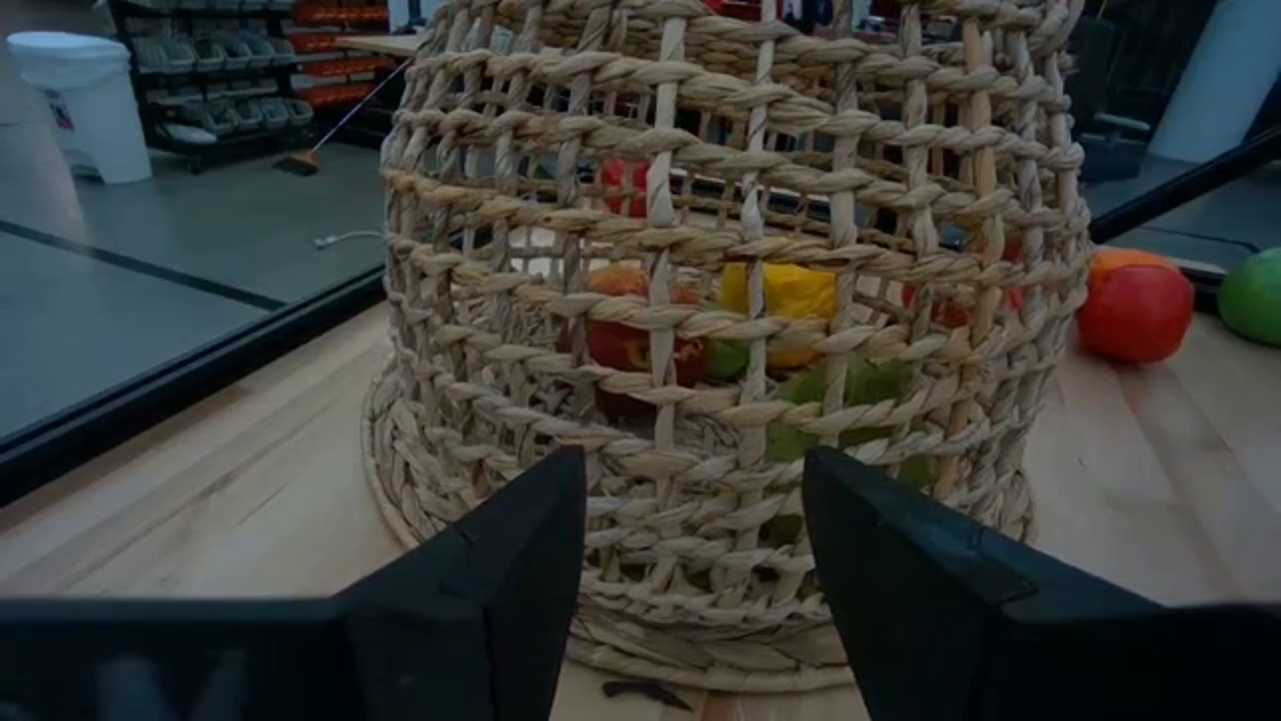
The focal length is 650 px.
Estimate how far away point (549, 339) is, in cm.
21.2
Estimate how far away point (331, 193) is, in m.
3.42
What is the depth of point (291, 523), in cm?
29.0
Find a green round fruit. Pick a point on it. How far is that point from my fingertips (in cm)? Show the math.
Where the fingertips would meet: pixel (705, 479), depth ≈ 11.0 cm
Green round fruit: pixel (1251, 283), depth ≈ 56.6 cm
Ahead = object depth − fingertip depth = 56.6 − 11.0 = 45.6 cm
Right of the fingertips ≈ 52.5 cm
Down from the fingertips ≈ -9.2 cm
Distance = √(ahead² + right² + down²) = √(45.6² + 52.5² + (-9.2)²) = 70.1 cm
